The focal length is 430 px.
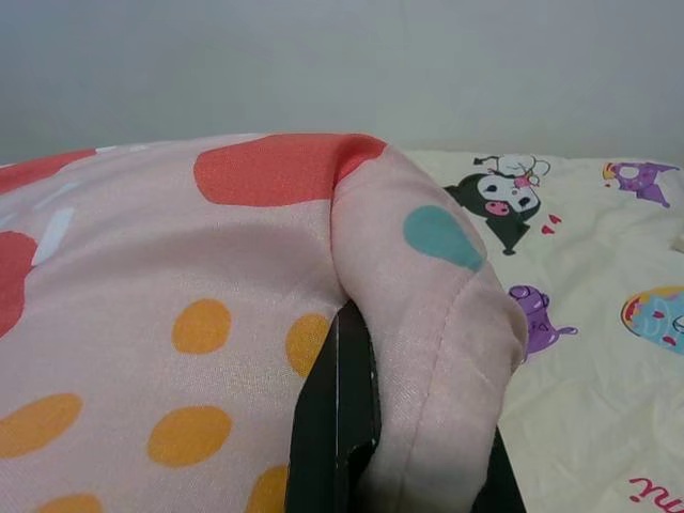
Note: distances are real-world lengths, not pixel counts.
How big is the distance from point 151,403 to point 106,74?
0.982 m

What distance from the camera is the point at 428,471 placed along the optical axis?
0.196ft

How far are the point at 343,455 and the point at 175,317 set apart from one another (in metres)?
0.059

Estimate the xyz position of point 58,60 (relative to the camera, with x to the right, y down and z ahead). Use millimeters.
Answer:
(-582, -391, 862)

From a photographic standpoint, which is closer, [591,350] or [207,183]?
[207,183]

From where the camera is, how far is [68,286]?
0.366 feet

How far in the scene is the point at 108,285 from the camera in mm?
111

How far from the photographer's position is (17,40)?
84.8 cm

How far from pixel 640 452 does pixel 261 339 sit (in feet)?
1.464

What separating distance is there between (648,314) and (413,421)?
0.593m

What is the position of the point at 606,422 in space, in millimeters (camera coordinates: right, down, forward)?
(256, 166, 423)

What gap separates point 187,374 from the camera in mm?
94

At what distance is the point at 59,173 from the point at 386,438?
15.3 cm

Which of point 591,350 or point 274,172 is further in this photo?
point 591,350

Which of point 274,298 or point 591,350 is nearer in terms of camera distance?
point 274,298

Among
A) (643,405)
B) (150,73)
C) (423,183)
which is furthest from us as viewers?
(150,73)

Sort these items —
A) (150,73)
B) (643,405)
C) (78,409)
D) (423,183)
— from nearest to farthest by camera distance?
1. (78,409)
2. (423,183)
3. (643,405)
4. (150,73)

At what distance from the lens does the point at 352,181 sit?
0.386 feet

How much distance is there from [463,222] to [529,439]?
39.2 cm

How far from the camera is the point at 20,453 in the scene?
86 mm

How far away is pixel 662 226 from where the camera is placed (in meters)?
0.665

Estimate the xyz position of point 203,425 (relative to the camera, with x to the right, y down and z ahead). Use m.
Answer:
(-0.029, 0.035, 0.087)

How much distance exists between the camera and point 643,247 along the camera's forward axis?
63.7 cm
